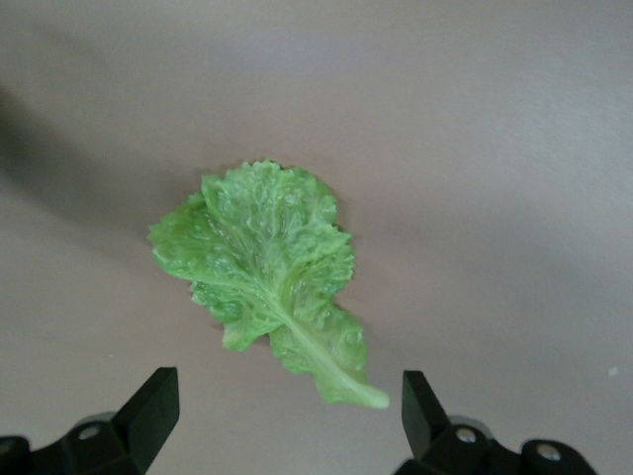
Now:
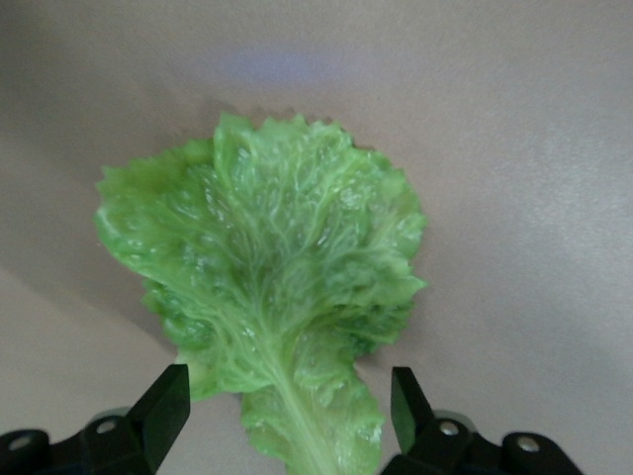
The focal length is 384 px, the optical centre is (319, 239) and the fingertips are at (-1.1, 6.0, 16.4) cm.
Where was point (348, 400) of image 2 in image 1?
[334, 322]
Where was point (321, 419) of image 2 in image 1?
[319, 336]
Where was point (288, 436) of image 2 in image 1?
[302, 353]
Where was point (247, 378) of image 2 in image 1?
[266, 323]
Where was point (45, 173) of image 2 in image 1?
[115, 240]
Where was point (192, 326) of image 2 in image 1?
[227, 306]
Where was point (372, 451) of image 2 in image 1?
[360, 350]
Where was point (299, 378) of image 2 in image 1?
[297, 315]
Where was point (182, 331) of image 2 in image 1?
[222, 311]
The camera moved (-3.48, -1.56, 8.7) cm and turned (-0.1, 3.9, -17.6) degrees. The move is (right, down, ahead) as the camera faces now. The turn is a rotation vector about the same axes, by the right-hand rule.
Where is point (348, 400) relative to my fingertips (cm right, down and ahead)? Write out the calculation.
Match in image 1: (334, 322)
Lens distortion: small
With the camera's turn undone = (334, 322) rotated by (0.1, -3.9, 17.6) degrees = (283, 318)
Parallax in y = 318 - 400 = -82 px
Pixels from centre = 318 - 239 = 79 px
Depth = (focal length * move down - pixels from centre * move ahead) / parallax = (384 * (-1.56) - 79 * 8.7) / (-82) = (-599.04 - 687.3) / (-82) = -1286.34 / (-82) = 15.7 cm
Right of the camera = (x - centre x) * depth / focal length = (348 - 319) * 15.7 / 384 = 1.2 cm
Down from the camera = (y - centre y) * depth / focal length = (400 - 239) * 15.7 / 384 = 6.6 cm
From the fingertips = (right, down, depth) - fingertips = (1.2, 6.6, 15.7) - (-1.1, 6.0, 16.4) = (2.3, 0.6, -0.7) cm
Would the fingertips close on that exact spot? maybe
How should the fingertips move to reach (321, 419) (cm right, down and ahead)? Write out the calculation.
Match in image 1: (319, 336)
Lens distortion: small
With the camera's turn undone = (319, 336) rotated by (0.1, -3.9, 17.6) degrees = (264, 327)
Parallax in y = 327 - 419 = -92 px
Pixels from centre = 327 - 239 = 88 px
Depth = (focal length * move down - pixels from centre * move ahead) / parallax = (384 * (-1.56) - 88 * 8.7) / (-92) = (-599.04 - 765.6) / (-92) = -1364.64 / (-92) = 14.8 cm
Right of the camera = (x - centre x) * depth / focal length = (321 - 319) * 14.8 / 384 = 0.1 cm
Down from the camera = (y - centre y) * depth / focal length = (419 - 239) * 14.8 / 384 = 6.9 cm
From the fingertips = (right, down, depth) - fingertips = (0.1, 6.9, 14.8) - (-1.1, 6.0, 16.4) = (1.2, 0.9, -1.6) cm
Would the fingertips close on that exact spot? yes
